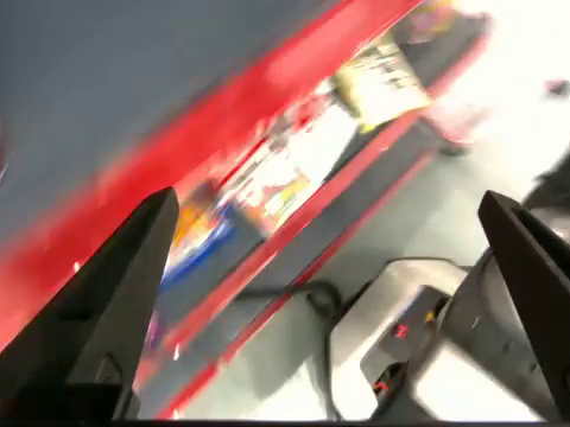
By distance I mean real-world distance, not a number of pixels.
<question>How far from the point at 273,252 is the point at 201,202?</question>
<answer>5.6 in</answer>
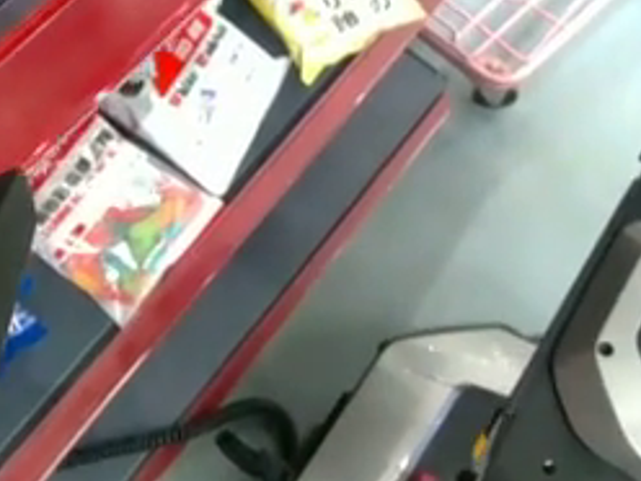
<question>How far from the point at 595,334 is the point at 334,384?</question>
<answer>33.2 in</answer>
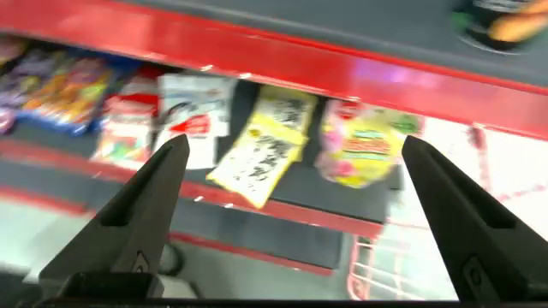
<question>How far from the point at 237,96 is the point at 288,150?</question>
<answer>7.9 in</answer>
